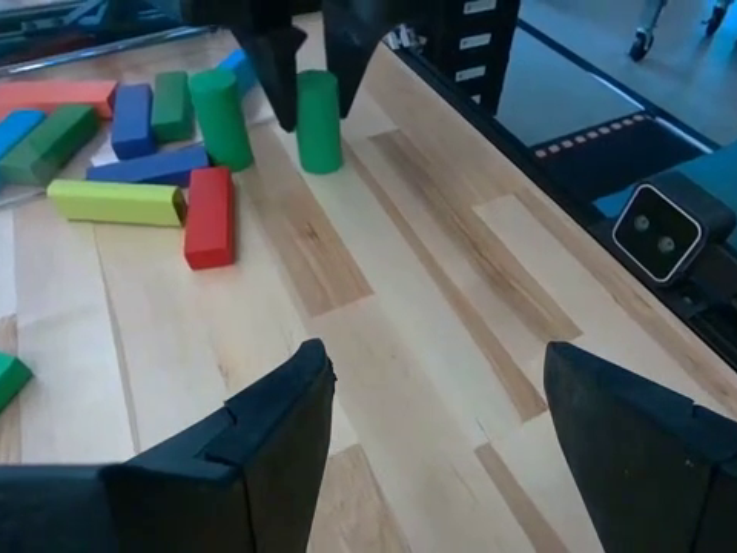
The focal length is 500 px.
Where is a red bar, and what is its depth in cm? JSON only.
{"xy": [208, 217], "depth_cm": 29.1}
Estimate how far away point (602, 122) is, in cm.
178.3
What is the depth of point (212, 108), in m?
0.305
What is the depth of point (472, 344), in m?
0.255
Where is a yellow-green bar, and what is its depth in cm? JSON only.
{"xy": [120, 201], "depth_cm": 28.9}
